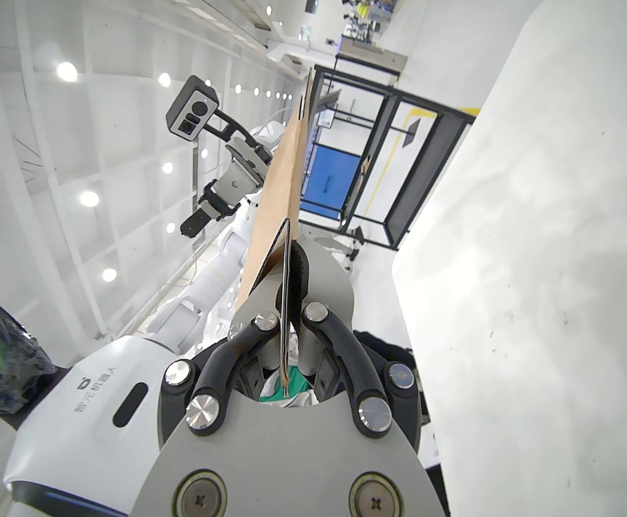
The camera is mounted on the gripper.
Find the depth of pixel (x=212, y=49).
~163.7 inches.
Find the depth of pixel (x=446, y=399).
~13.2 inches.
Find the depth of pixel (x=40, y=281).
~107.4 inches.
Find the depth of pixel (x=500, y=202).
~12.8 inches.
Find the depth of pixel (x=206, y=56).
~161.1 inches.
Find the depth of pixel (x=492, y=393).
~10.4 inches.
